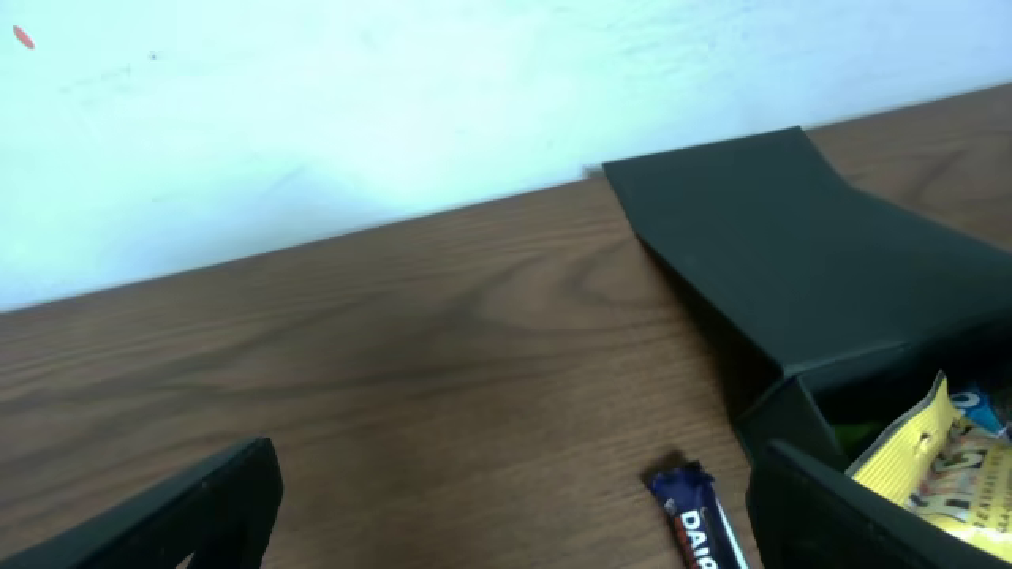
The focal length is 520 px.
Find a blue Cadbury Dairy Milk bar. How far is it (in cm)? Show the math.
Position in the image: (683, 484)
Opposite edges: (675, 531), (724, 512)
Size in the image = sqrt((724 - 675)^2 + (531 - 512)^2) = 53 px
Real size: about 3.0 cm
Distance from the camera = focal length * real size / size in the image = 520 * 3.0 / 53 = 29.4 cm
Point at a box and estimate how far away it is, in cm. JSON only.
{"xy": [848, 299], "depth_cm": 31.2}
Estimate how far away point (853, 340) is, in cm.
28.0
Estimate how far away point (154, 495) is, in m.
0.069
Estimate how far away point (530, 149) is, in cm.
44.8
